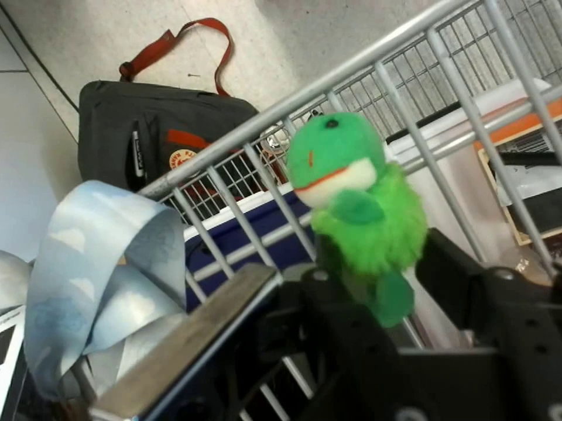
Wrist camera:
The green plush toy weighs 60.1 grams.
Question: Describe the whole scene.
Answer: A robot's dark gripper is above a metal wire basket or cart with various items in it, and a green plush toy is near the gripper. A curled pale blue strip with white cloud shapes is on the left. A dark bag with a reddish-brown strap lies on the light, speckled floor beyond the wire frame.

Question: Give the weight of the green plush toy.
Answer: The green plush toy weighs 60.1 grams.

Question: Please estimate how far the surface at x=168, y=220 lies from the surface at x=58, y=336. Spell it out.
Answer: three inches

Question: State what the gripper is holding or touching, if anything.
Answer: The gripper appears to be holding a fuzzy green plush toy with a white and orange mouth area.

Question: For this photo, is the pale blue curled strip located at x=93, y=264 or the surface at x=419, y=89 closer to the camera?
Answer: the pale blue curled strip located at x=93, y=264

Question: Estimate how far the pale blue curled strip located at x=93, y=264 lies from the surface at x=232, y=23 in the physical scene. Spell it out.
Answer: thirty-one inches

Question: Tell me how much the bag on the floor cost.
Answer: I can't tell what the bag cost from the photo.

